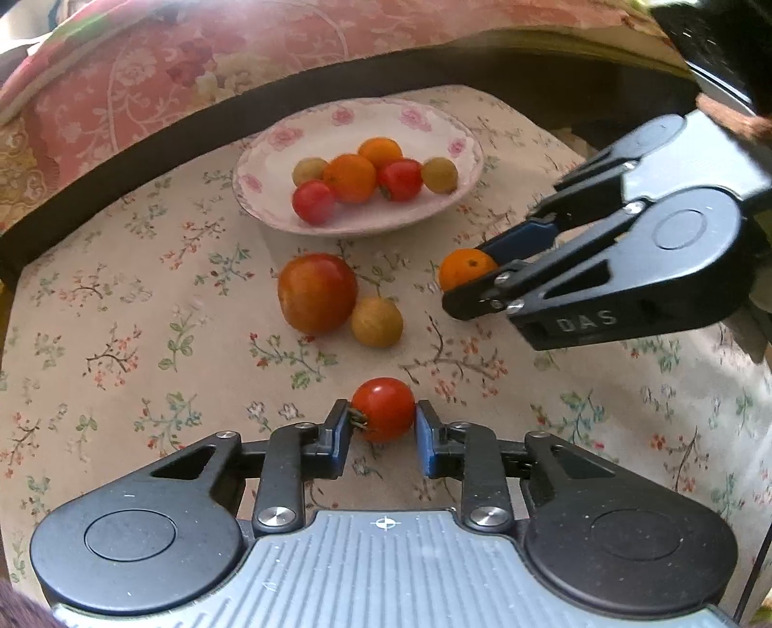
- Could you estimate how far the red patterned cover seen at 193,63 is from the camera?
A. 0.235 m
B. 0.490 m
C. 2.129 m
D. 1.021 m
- A. 0.235 m
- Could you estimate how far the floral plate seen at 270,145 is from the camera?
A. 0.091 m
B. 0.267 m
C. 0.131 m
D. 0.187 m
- B. 0.267 m
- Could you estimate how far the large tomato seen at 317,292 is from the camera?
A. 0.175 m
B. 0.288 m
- A. 0.175 m
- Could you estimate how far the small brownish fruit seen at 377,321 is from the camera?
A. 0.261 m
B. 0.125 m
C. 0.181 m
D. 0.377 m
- C. 0.181 m
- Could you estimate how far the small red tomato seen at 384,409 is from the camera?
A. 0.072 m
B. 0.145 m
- B. 0.145 m
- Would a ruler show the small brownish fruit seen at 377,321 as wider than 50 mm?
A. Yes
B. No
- B. No
